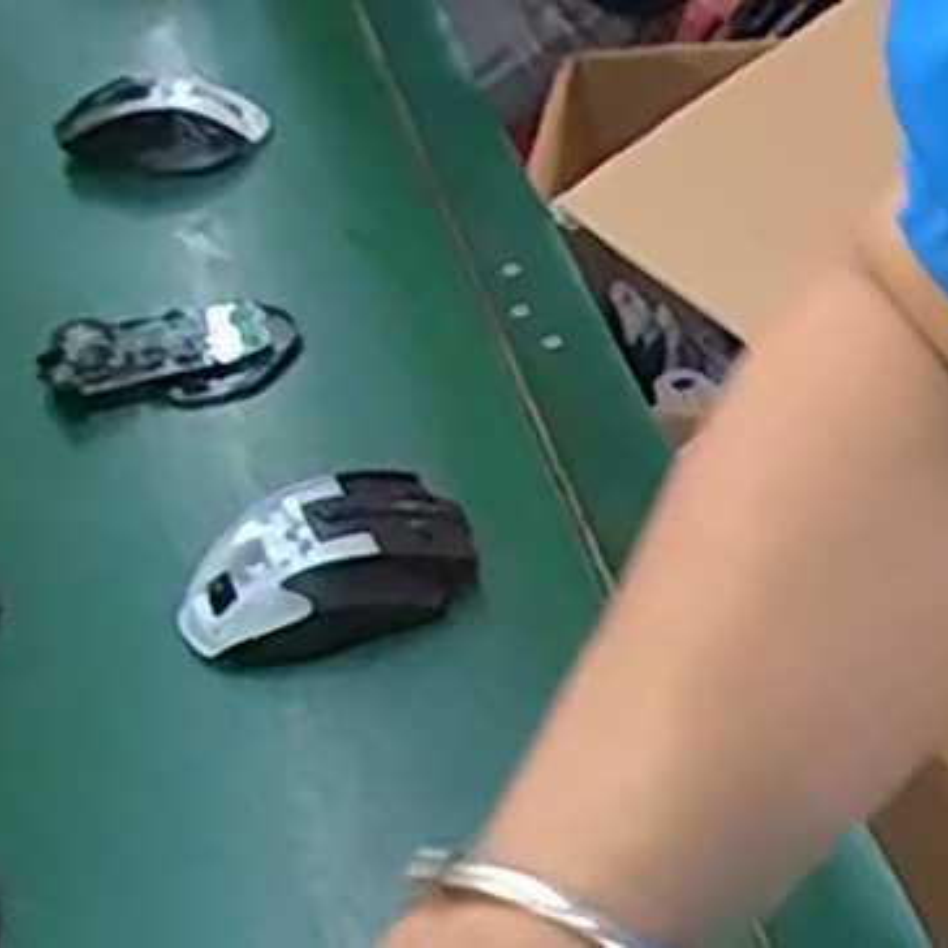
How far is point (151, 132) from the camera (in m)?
0.999
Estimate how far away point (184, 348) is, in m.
0.821
